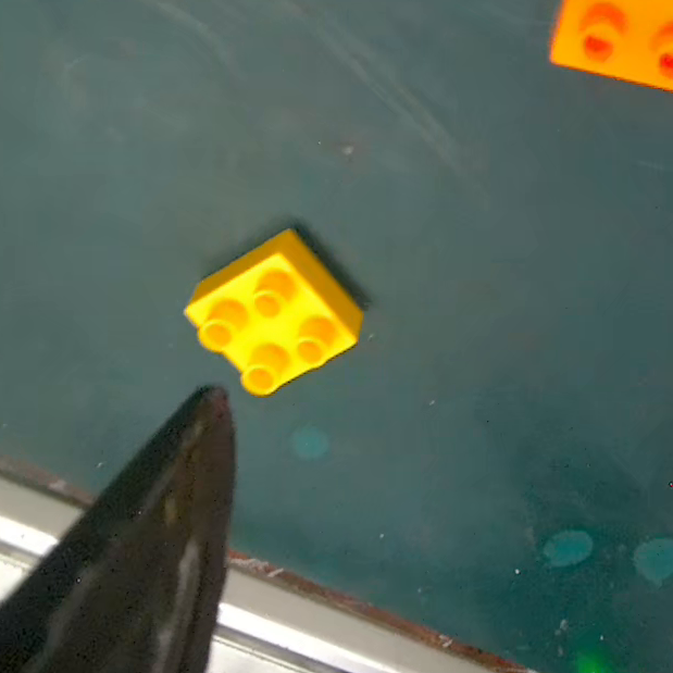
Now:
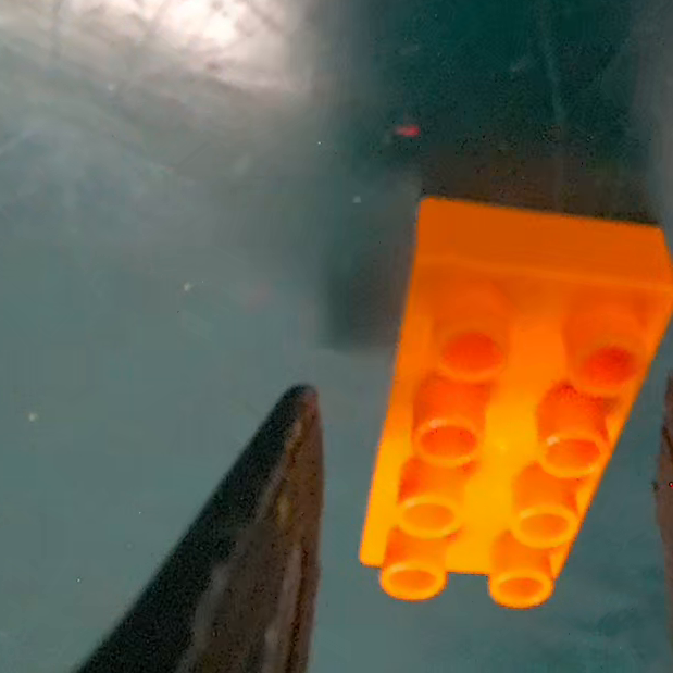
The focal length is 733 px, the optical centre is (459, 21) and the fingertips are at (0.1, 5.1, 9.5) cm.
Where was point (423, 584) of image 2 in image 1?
[604, 56]
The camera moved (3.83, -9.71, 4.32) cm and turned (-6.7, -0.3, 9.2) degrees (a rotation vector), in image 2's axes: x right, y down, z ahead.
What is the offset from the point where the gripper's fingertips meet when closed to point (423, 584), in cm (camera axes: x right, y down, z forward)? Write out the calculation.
Match in image 1: (604, 56)
Lens distortion: small
Corrected for the turn = (604, 56) rotated by (6.7, 0.3, -9.2) degrees = (605, -54)
Parallax in y = -54 - 584 = -638 px
Pixels from centre = -54 - 21 = -75 px
Depth = (focal length × move down - pixels from centre × move ahead) / parallax = (733 × (-9.71) - (-75) × 4.32) / (-638) = (-7117.43 - (-324)) / (-638) = -6793.43 / (-638) = 10.6 cm
Right of the camera ≈ -0.5 cm
Down from the camera ≈ 7.6 cm
From the fingertips = (right, down, depth) - fingertips = (-0.5, 7.6, 10.6) - (0.1, 5.1, 9.5) = (-0.6, 2.5, 1.1) cm
Would the fingertips close on that exact spot? no
